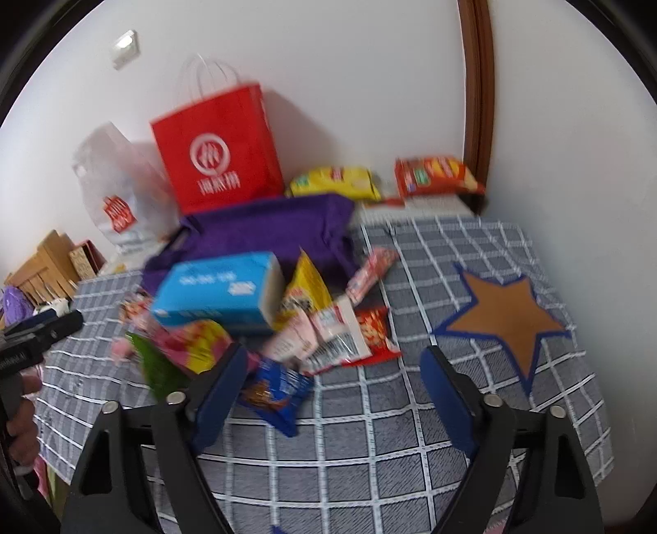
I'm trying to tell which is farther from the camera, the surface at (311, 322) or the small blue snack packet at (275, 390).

surface at (311, 322)

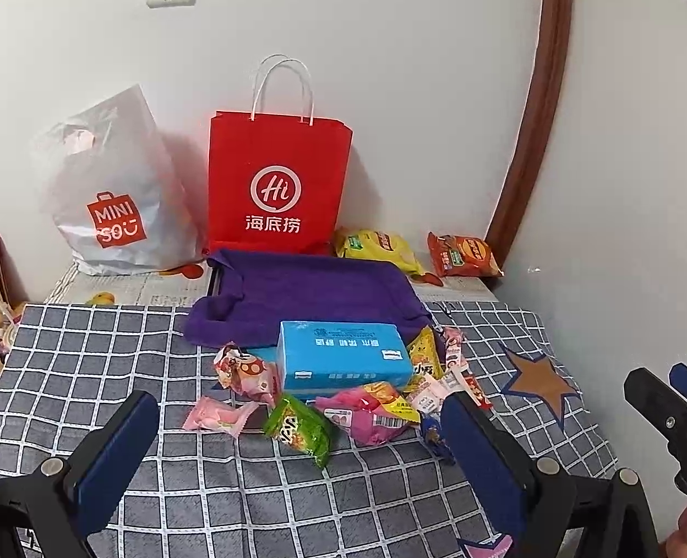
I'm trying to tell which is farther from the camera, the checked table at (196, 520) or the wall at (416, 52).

wall

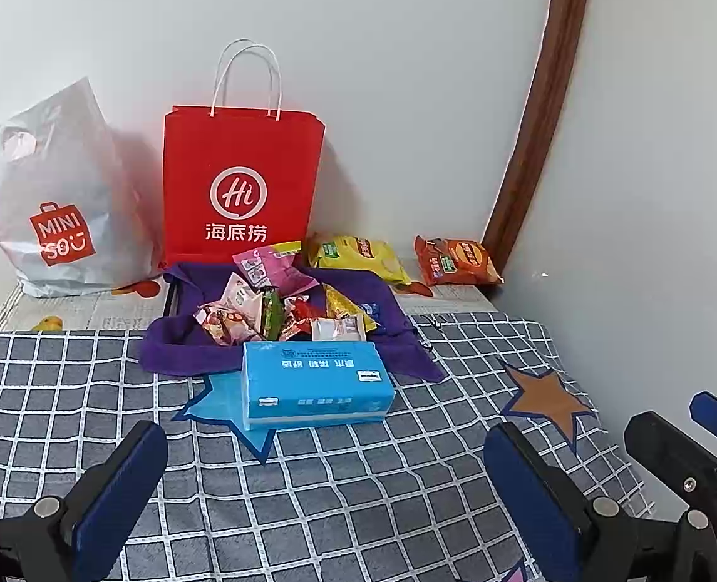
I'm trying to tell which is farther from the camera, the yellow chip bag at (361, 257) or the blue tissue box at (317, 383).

yellow chip bag

